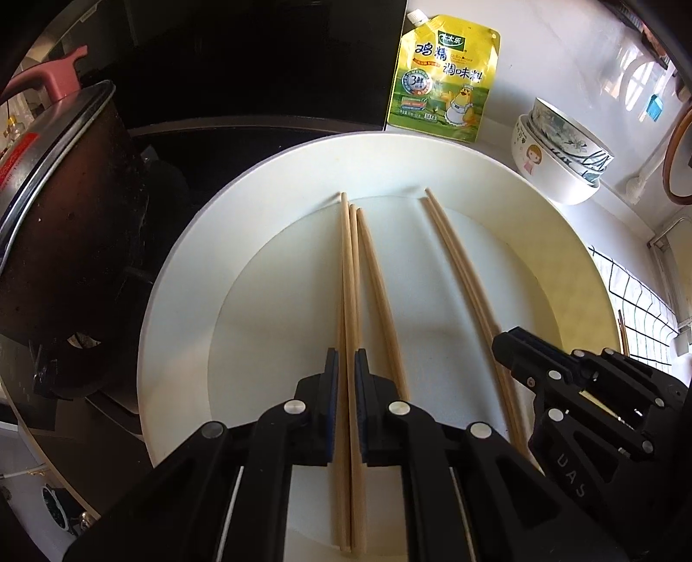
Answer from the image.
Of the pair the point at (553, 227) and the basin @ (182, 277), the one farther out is the point at (553, 227).
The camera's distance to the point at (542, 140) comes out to 19.5 cm.
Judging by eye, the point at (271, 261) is 17.3 cm from the camera.
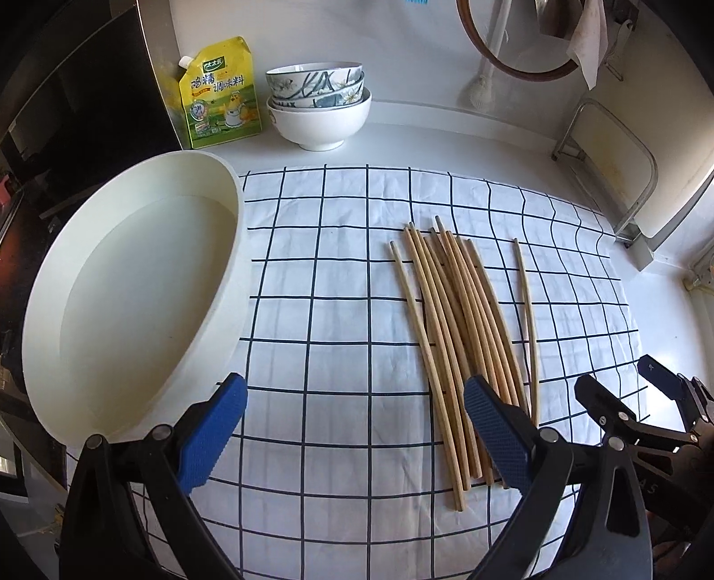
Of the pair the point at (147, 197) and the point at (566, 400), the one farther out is the point at (147, 197).
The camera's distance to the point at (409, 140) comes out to 36.9 cm.
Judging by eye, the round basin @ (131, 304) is 19.2 cm from the camera.
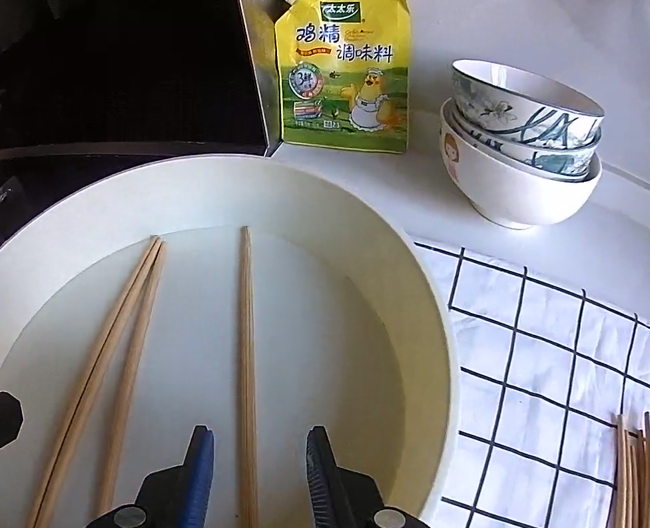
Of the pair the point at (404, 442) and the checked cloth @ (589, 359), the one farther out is the checked cloth @ (589, 359).
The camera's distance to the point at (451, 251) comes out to 27.9 cm.
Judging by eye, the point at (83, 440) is 17.9 cm from the camera.
